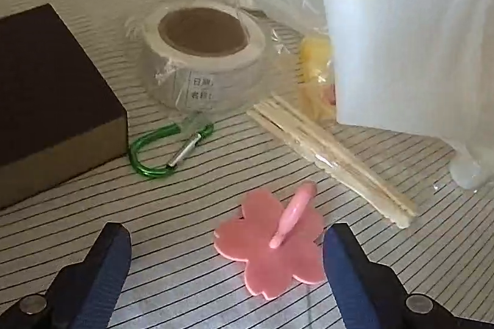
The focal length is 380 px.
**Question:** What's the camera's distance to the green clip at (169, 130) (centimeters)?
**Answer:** The depth is 16.8 centimeters.

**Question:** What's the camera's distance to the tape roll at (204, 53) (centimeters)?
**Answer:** The depth is 17.1 centimeters.

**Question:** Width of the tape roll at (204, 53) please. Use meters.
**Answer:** That'd be about 0.059 meters.

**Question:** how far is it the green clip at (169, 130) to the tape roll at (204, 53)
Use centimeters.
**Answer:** Straight line: 3.9 centimeters.

